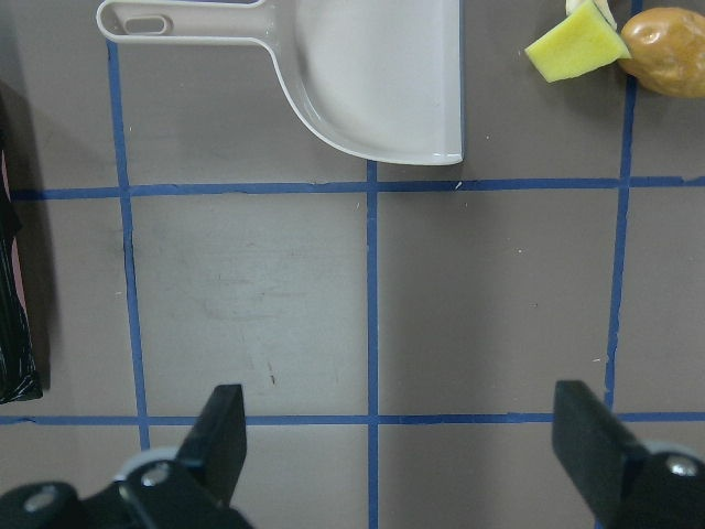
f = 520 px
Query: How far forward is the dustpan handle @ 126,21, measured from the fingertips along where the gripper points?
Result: ~26.8 centimeters.
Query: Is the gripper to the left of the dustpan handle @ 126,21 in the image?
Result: No.
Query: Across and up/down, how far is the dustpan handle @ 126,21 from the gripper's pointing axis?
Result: 19.7 centimeters to the left / 17.1 centimeters up.
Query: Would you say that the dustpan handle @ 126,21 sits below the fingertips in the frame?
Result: No.
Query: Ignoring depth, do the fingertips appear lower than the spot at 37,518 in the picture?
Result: No.
